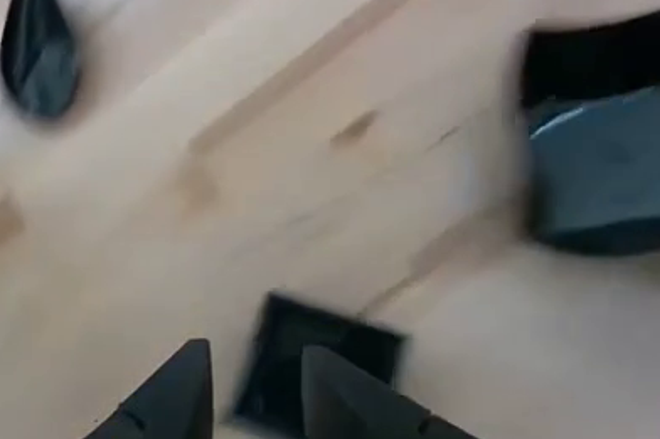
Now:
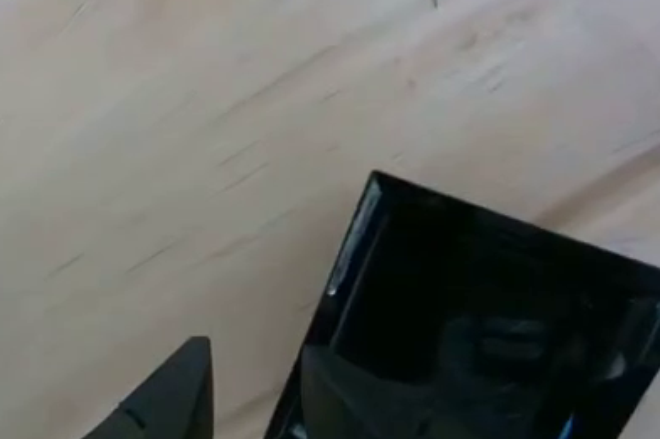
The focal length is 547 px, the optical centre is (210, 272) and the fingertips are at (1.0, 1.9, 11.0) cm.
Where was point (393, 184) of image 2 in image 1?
[274, 298]
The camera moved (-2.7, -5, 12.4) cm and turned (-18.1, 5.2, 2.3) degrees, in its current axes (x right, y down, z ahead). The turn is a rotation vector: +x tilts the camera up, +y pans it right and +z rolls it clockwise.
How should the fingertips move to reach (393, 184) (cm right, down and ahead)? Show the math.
Match in image 1: (274, 298)
Lens distortion: small
Without the rotation = (274, 298) rotated by (18.1, -5.2, -2.3) degrees = (223, 120)
Shift in x = 223 - 393 = -170 px
Pixels from centre = 223 - 210 = 13 px
Depth = (focal length * move right - pixels from centre * move ahead) / shift = (547 * (-2.7) - 13 * 12.4) / (-170) = (-1476.9 - 161.2) / (-170) = -1638.1 / (-170) = 9.6 cm
Right of the camera = (x - centre x) * depth / focal length = (393 - 210) * 9.6 / 547 = 3.2 cm
Down from the camera = (y - centre y) * depth / focal length = (184 - 272) * 9.6 / 547 = -1.5 cm
From the fingertips = (right, down, depth) - fingertips = (3.2, -1.5, 9.6) - (1.0, 1.9, 11.0) = (2.2, -3.4, -1.4) cm
Between the fingers? no
